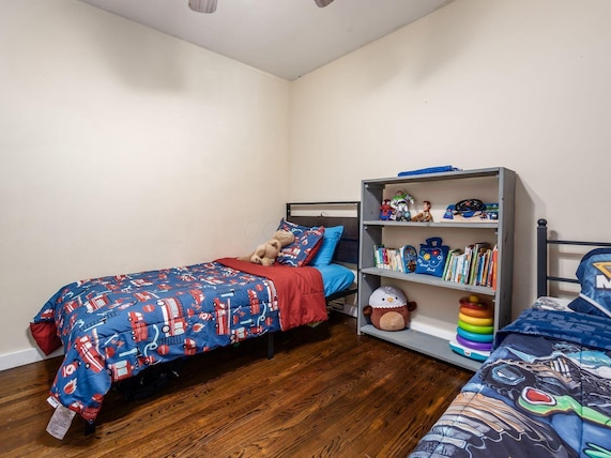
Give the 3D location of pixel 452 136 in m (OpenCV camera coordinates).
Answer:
(1.11, -0.70, 2.31)

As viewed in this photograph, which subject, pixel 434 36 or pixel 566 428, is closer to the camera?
pixel 566 428

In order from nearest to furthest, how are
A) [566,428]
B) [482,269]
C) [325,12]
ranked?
[566,428]
[482,269]
[325,12]

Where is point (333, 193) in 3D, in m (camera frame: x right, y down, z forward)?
(0.29, -0.37, 3.18)

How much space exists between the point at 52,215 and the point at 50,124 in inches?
25.1

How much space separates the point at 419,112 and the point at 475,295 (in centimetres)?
148

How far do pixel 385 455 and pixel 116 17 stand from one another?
3.38 meters

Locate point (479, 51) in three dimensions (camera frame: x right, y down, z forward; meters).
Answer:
(1.23, -1.25, 2.14)

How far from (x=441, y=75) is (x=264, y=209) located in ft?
6.87

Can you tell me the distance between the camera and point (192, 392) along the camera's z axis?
70.7 inches

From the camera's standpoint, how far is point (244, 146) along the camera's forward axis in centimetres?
326

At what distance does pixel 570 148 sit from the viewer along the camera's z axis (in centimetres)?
179

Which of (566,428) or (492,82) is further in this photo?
(492,82)

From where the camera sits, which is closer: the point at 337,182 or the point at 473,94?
the point at 473,94

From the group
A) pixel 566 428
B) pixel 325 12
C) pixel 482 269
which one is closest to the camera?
pixel 566 428

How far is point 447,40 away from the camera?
2.30m

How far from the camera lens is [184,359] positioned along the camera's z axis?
7.16 feet

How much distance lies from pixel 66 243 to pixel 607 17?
3696 millimetres

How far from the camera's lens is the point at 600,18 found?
170 centimetres

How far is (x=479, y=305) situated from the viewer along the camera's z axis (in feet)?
6.63

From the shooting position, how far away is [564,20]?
5.94 feet

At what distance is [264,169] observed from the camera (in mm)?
3441

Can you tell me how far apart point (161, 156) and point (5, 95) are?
99 cm
